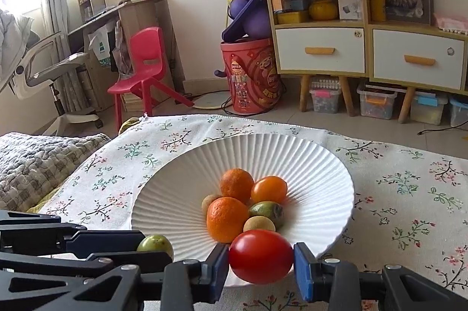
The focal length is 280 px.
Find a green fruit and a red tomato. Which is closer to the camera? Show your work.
Green fruit: at (272, 211), depth ≈ 24.9 cm
Red tomato: at (261, 257), depth ≈ 13.2 cm
Depths: 13.2 < 24.9
Closer to the camera: red tomato
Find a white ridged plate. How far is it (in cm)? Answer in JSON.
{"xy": [318, 206], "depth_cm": 25.4}
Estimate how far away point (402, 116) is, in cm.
104.7
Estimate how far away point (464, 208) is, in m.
0.254
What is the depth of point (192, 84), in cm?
169.1
